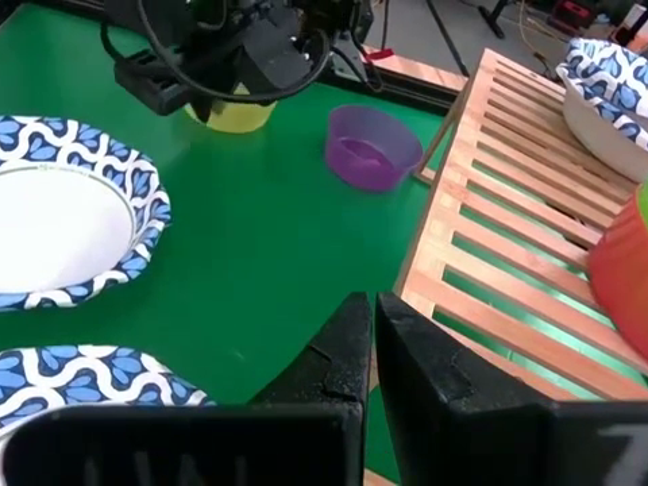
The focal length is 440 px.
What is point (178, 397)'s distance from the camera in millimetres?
251

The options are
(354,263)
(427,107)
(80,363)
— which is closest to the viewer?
(80,363)

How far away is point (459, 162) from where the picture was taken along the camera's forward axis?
0.896 feet

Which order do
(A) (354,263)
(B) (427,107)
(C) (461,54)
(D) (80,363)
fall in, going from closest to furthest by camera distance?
(D) (80,363), (A) (354,263), (B) (427,107), (C) (461,54)

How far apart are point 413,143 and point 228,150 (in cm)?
22.2

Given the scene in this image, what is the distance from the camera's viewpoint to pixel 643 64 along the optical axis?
1.333ft

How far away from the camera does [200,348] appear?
32.1 centimetres

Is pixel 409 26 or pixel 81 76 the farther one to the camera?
pixel 409 26

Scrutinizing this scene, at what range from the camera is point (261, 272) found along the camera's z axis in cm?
38.4

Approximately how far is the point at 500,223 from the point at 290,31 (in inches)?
9.64

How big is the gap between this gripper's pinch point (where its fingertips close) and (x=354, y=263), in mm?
315

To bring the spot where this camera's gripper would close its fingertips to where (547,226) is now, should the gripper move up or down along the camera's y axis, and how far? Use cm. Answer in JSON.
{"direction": "up", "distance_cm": 2.9}

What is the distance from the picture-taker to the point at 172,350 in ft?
1.029

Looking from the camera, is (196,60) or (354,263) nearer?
(196,60)

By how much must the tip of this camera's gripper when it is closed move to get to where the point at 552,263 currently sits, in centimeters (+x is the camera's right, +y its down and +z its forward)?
(10.8, -0.8, 12.1)

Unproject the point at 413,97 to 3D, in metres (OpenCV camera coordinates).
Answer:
(0.142, -0.228, 0.686)

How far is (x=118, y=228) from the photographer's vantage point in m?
0.359

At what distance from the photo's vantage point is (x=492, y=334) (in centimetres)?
18.3

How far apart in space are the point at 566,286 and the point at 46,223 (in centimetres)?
36.2

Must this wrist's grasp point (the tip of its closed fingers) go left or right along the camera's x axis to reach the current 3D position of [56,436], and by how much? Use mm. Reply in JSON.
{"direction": "left", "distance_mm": 36}

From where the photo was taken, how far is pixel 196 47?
1.135 ft

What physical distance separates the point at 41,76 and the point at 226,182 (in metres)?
0.232

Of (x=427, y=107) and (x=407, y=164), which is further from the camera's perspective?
(x=427, y=107)

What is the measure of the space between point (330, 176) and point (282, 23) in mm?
179

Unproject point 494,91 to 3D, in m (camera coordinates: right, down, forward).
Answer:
(0.152, -0.135, 0.383)

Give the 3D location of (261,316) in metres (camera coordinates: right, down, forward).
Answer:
(-0.050, 0.059, 0.354)

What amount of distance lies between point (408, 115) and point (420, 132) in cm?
4.2
